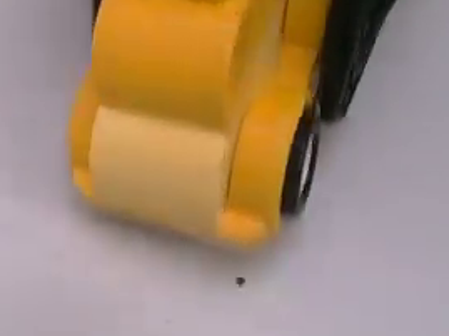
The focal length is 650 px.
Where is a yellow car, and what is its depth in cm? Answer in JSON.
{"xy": [172, 57], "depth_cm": 13.6}
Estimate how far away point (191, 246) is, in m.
0.174
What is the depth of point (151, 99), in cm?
14.3
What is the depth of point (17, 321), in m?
0.166
